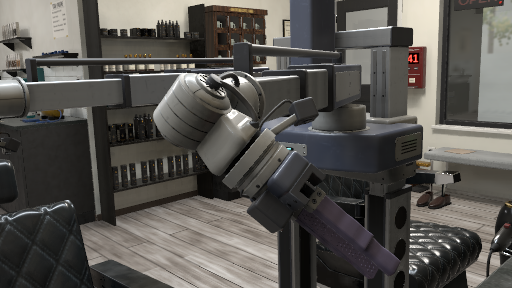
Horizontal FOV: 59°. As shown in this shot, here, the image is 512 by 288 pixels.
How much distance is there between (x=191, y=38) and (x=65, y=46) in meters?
1.076

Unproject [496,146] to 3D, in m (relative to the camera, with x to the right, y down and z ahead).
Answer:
(2.225, 0.023, 4.209)

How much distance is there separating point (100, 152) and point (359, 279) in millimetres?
2695

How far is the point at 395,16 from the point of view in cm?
476.6

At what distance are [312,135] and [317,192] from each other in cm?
64.0

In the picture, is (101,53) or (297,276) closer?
(297,276)

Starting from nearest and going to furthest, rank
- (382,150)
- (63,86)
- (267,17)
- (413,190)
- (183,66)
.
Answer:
(63,86), (382,150), (183,66), (413,190), (267,17)

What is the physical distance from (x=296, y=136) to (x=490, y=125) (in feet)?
12.641

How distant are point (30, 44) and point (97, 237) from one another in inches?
86.78

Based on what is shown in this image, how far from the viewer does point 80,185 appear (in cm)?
378.4

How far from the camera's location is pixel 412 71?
462.4 centimetres

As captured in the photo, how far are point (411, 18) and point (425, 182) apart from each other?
3.097 m

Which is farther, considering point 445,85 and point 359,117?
point 445,85

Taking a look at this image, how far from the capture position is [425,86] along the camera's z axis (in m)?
4.616

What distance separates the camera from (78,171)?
3.760m

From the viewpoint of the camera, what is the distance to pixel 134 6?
12.945 ft

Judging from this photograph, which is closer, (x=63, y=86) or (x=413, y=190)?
(x=63, y=86)

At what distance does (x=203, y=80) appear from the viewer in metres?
0.436

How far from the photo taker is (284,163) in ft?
1.383

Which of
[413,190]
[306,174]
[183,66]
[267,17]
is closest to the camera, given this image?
[306,174]

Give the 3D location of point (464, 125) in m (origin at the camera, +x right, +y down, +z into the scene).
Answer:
(2.053, -0.182, 4.480)

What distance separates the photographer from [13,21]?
4813 millimetres

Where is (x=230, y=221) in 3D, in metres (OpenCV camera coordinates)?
(-0.213, 0.646, 3.792)
